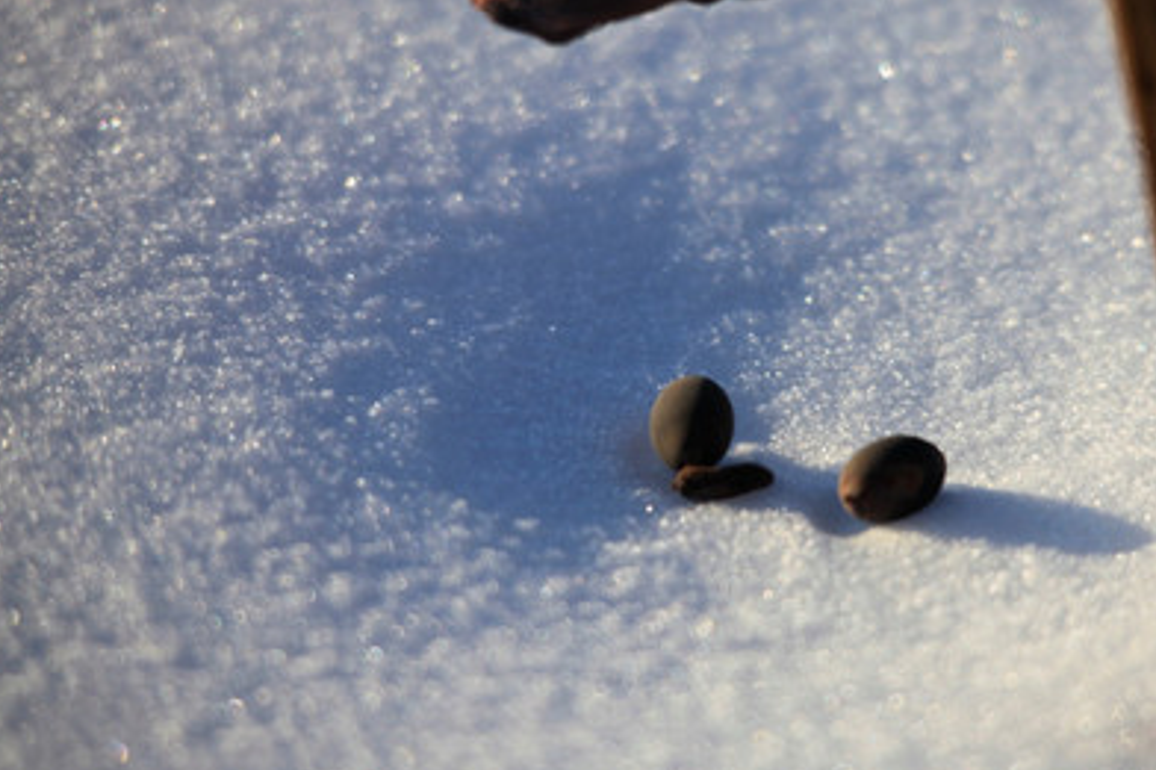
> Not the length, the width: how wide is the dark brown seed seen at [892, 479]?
It's about 0.9 cm across.
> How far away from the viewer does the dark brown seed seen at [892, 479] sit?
26.7 cm or so.
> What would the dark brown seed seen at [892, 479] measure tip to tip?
I'd guess 1.3 cm.
